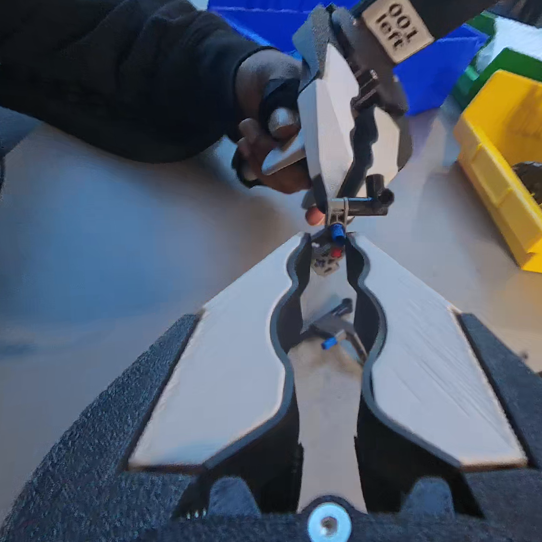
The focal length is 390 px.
Pick the nearer of point 193,473 and point 477,263. point 193,473
Give an estimate of the distance between point 397,350 and point 193,473. [cm] 4.5
Please tell me the depth of point 397,350 as seen from the camera. [cm] 8.1
I need to know if point 199,497 is closer than 3 cm to the camera. Yes or no? No.
